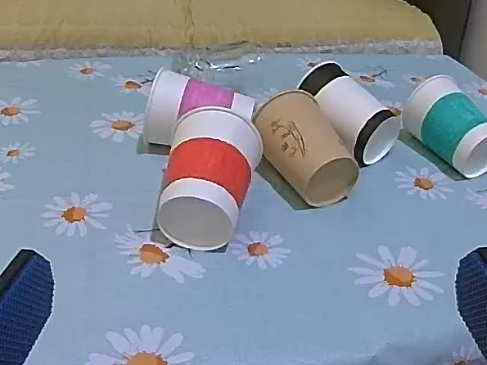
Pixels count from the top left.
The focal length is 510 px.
Q: If you stood beside the camera facing the same way as the lens, which side is the teal-banded cup located at <439, 114> on, right or left?
A: Right.
Q: From which side of the photo should a sideways-moving cover start so that the teal-banded cup located at <439, 114> stays visible longer than the brown cup located at <298, 137>, left or right?
A: Left.
